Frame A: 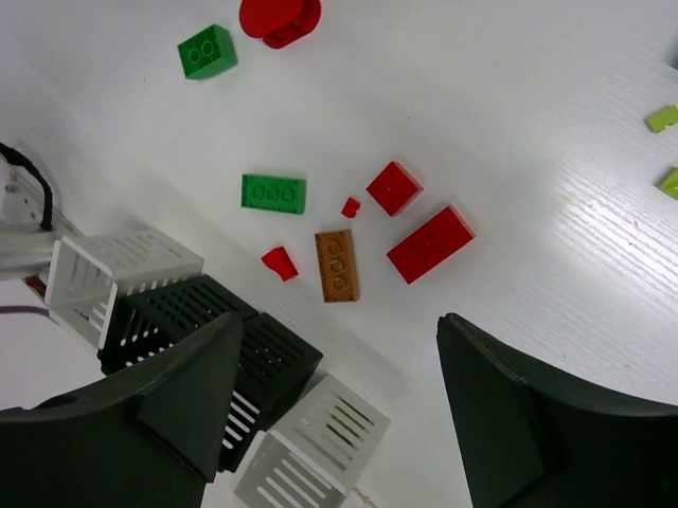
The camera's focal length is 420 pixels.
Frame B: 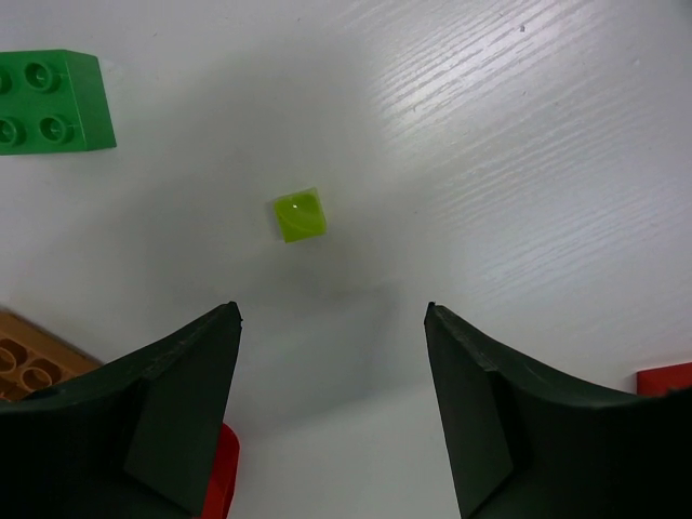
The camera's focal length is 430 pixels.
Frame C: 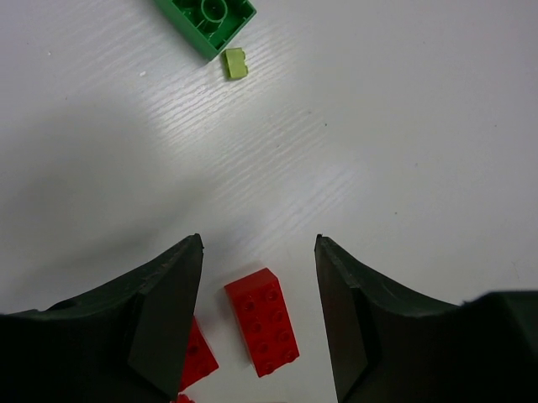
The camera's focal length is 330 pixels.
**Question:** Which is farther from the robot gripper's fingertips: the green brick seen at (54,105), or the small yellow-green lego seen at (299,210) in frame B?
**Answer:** the green brick

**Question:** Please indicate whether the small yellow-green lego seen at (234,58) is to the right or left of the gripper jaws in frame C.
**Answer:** left

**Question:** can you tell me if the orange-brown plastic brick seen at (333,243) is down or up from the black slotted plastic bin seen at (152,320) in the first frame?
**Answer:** up

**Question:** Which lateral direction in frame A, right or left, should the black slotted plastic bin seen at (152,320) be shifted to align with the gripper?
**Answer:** right

